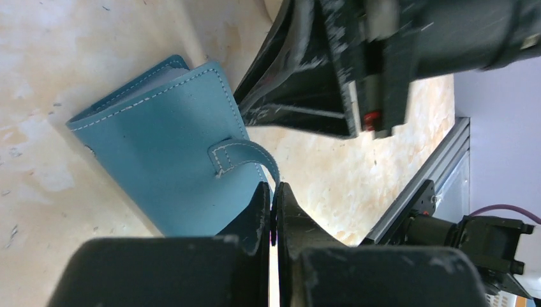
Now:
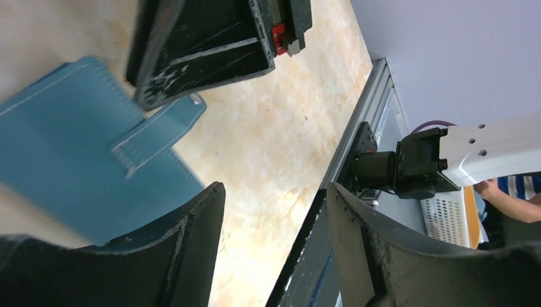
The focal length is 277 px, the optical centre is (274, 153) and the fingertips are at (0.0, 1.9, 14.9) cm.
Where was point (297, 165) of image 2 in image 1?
[352, 208]
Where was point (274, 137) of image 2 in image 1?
[339, 174]
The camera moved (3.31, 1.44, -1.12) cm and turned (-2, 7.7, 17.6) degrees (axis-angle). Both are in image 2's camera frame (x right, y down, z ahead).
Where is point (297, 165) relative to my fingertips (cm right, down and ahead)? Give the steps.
In image 1: (352, 208)
Lens distortion: small
With the camera's turn undone = (352, 208) rotated by (2, -7.7, -17.6) degrees = (324, 177)
Parallax in x = 324 - 297 = 27 px
Pixels from centre = 324 - 274 = 50 px
Depth = (focal length * move right - pixels from centre * move ahead) / parallax = (277 * 3.31 - 50 * (-1.12)) / 27 = (916.87 - (-56)) / 27 = 972.87 / 27 = 36.0 cm
Right of the camera = (x - centre x) * depth / focal length = (297 - 274) * 36.0 / 277 = 3.0 cm
Down from the camera = (y - centre y) * depth / focal length = (165 - 153) * 36.0 / 277 = 1.6 cm
Offset = (right, down, depth) - fingertips = (3.0, 1.6, 36.0) - (0.0, 1.9, 14.9) = (3.0, -0.3, 21.1) cm
Would closing now pinch that exact spot? no
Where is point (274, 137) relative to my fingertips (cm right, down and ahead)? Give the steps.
In image 1: (339, 174)
Lens distortion: small
With the camera's turn undone = (339, 174) rotated by (2, -7.7, -17.6) degrees = (303, 150)
Parallax in x = 303 - 274 = 29 px
Pixels from centre = 303 - 274 = 29 px
Depth = (focal length * move right - pixels from centre * move ahead) / parallax = (277 * 3.31 - 29 * (-1.12)) / 29 = (916.87 - (-32.48)) / 29 = 949.35 / 29 = 32.7 cm
Right of the camera = (x - centre x) * depth / focal length = (274 - 274) * 32.7 / 277 = 0.0 cm
Down from the camera = (y - centre y) * depth / focal length = (137 - 153) * 32.7 / 277 = -1.9 cm
Offset = (right, down, depth) - fingertips = (0.0, -1.9, 32.7) - (0.0, 1.9, 14.9) = (0.0, -3.8, 17.8) cm
Would closing now pinch that exact spot? no
